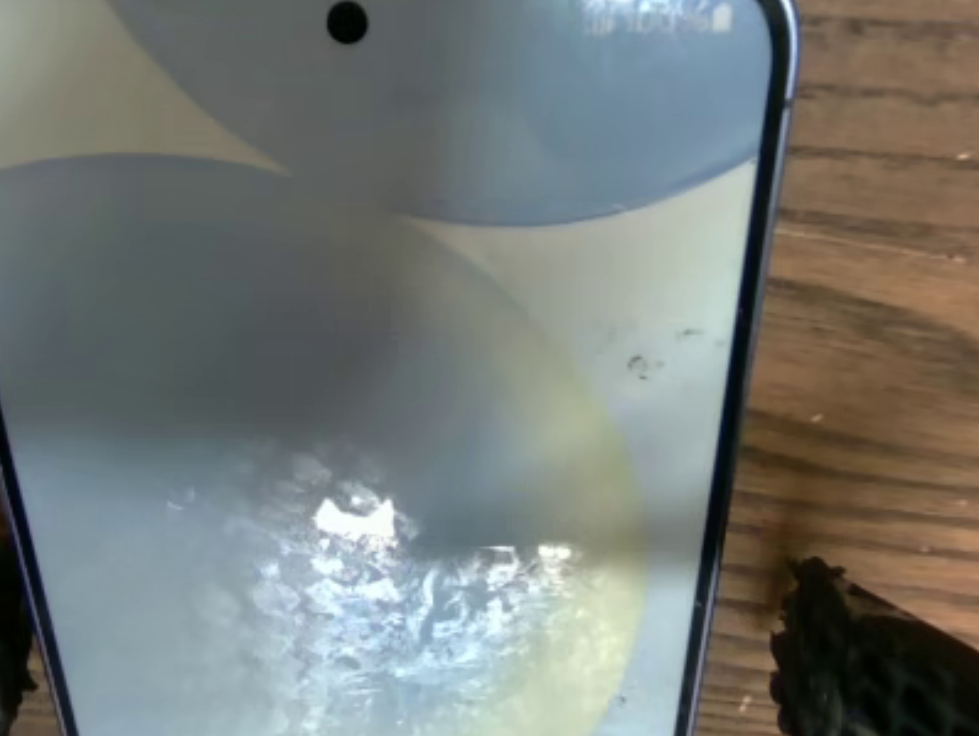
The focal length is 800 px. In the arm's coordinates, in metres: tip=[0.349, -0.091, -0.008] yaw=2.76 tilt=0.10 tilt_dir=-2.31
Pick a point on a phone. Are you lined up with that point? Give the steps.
Phone: at (352, 190)
Spot straight below the gripper: (405, 608)
Gap right in the picture ≈ -0.005 m
Gap up in the picture ≈ 0.050 m
Picture right, in the arm's axes = (cos(yaw), sin(yaw)) = (cos(2.76), sin(2.76)) = (-0.928, 0.372)
Picture up, in the arm's axes = (-sin(yaw), cos(yaw)) = (-0.372, -0.928)
Move = gap right × picture right + gap up × picture up = -0.005 × (-0.928, 0.372) + 0.050 × (-0.372, -0.928) = (-0.014, -0.048) m
Target = tip + move = (0.349, -0.091) + (-0.014, -0.048) = (0.335, -0.139) m
Distance to move = √((-0.014)² + (-0.048)²) = 0.050 m
Lined up (within 0.02 m)? 0.050 ≥ 0.02, so no
